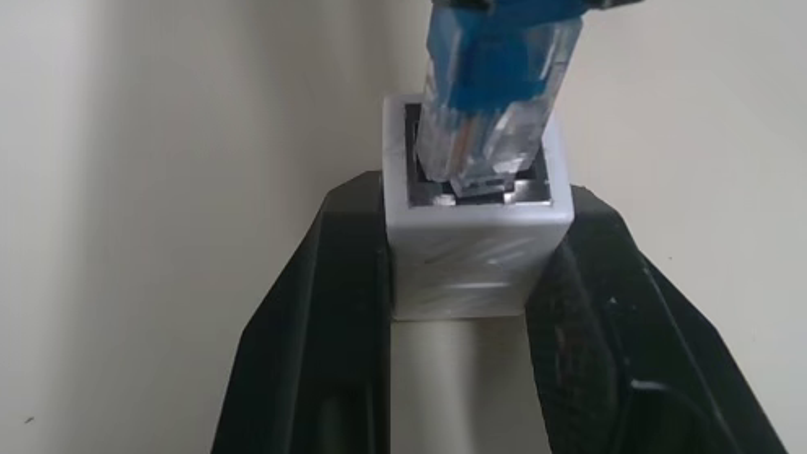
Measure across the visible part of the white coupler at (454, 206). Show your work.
Real size ≈ 2.1 cm
Edges: (385, 209), (572, 201)
Size in the image = √((572 - 385)² + (209 - 201)²) = 187 px
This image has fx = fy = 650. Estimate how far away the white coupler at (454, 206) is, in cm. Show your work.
Depth = focal length × real size / size in the image = 650 × 2.1 / 187 = 7.3 cm
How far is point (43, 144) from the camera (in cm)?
10.5
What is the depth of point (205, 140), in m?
0.106
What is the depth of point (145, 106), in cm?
10.9
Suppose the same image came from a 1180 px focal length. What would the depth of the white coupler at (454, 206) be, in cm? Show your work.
Depth = focal length × real size / size in the image = 1180 × 2.1 / 187 = 13.3 cm
